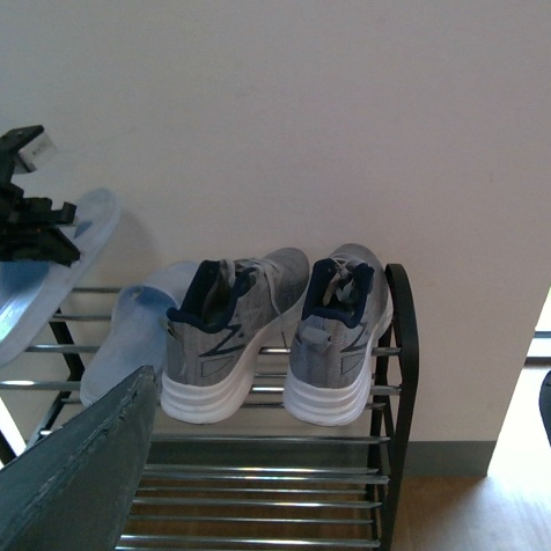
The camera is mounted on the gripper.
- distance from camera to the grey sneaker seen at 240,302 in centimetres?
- 44.2cm
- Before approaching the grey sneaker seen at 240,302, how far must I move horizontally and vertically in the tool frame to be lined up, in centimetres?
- left by 7.7cm, down by 17.2cm
